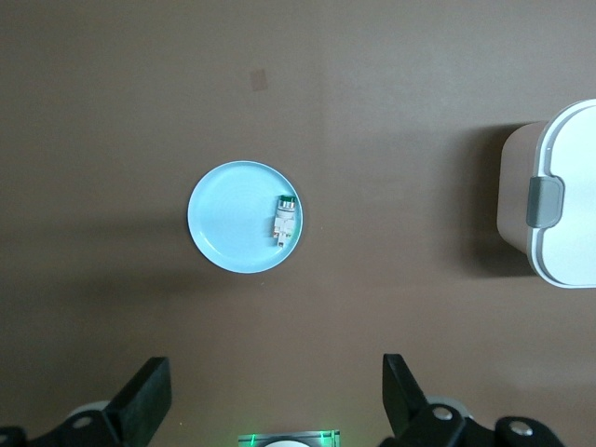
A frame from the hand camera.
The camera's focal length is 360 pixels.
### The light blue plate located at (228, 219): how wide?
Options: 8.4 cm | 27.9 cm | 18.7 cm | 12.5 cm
18.7 cm

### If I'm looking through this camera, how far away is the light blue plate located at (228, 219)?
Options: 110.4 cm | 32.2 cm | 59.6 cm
59.6 cm

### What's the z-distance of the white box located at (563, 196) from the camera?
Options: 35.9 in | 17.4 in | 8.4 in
17.4 in

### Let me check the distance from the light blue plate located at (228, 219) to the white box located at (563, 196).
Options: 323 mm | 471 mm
471 mm

